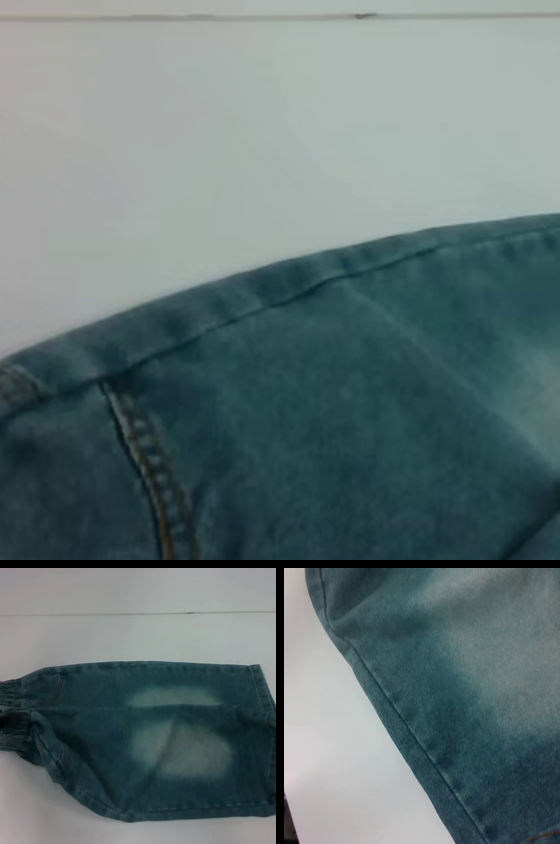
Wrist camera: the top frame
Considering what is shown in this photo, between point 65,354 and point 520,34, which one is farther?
point 520,34

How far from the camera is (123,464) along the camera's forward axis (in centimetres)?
29.1

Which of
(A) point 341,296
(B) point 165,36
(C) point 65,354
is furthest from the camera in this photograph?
(B) point 165,36

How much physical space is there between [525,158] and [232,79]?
156 mm

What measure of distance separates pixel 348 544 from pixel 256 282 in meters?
0.100

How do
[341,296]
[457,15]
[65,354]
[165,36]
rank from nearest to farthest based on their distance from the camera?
[65,354]
[341,296]
[165,36]
[457,15]

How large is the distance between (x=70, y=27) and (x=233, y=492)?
0.721 ft

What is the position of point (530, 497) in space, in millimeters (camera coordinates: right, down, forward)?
(83, 72, 350)

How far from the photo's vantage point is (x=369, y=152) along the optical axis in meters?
0.463

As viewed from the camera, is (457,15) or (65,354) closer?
(65,354)

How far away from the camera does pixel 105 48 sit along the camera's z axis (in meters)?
0.433

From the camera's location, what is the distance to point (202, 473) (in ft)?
0.986

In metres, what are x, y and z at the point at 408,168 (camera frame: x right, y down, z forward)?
(0.057, -0.049, 0.467)

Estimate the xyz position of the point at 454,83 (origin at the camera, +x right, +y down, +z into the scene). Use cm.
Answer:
(8.9, -10.0, 54.2)

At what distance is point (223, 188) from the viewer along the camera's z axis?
403mm

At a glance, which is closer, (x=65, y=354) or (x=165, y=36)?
(x=65, y=354)

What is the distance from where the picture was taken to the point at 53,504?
10.81 inches

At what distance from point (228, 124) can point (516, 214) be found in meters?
0.140

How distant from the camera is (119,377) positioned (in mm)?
310

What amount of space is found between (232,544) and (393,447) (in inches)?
2.87

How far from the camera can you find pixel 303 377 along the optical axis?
1.129 ft

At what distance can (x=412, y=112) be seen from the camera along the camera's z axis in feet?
1.649

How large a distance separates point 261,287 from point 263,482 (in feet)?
0.259
